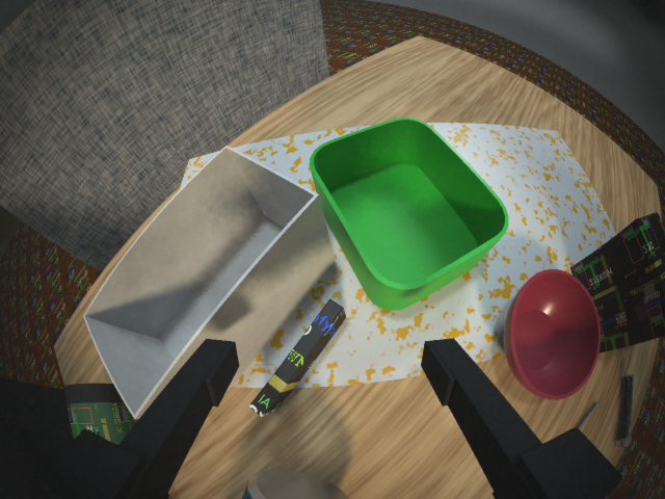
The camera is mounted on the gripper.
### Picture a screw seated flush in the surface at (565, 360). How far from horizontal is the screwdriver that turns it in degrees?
41

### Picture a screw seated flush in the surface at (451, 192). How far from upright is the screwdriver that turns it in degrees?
90

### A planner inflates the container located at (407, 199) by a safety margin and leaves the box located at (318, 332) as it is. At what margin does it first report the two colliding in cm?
2.1

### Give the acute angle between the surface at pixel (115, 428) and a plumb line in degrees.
21

